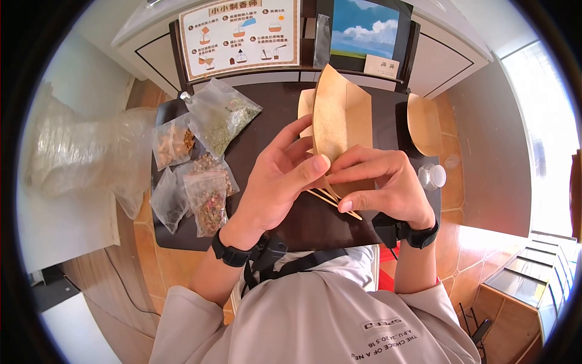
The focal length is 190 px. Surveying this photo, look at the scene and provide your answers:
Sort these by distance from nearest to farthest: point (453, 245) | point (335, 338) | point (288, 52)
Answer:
point (335, 338)
point (288, 52)
point (453, 245)

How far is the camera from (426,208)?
0.186 meters

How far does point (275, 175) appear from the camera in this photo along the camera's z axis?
0.642 ft

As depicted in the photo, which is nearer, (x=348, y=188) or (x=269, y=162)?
(x=269, y=162)

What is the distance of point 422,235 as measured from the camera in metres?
0.204

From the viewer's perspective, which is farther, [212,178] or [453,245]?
[453,245]

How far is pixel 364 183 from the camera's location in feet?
0.823

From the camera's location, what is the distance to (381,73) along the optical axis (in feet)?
1.256

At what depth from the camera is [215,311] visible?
256 mm

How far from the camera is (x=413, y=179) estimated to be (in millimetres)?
177

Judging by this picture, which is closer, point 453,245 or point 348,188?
point 348,188

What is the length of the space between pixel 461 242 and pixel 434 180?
1450 millimetres

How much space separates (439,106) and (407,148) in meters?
1.538

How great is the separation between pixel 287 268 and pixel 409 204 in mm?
290

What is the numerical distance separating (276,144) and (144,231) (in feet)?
4.611

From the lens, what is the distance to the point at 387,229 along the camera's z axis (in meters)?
0.232

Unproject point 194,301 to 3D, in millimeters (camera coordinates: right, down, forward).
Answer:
(-172, 172, 235)

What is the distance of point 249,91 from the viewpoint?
0.383 meters

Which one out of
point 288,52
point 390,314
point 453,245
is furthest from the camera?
point 453,245

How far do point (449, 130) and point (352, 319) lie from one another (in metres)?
1.818

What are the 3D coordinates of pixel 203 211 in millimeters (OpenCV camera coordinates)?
(-201, 31, 352)

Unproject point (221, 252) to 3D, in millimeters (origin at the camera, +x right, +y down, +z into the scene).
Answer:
(-101, 73, 219)

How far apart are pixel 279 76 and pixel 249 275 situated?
0.485 meters
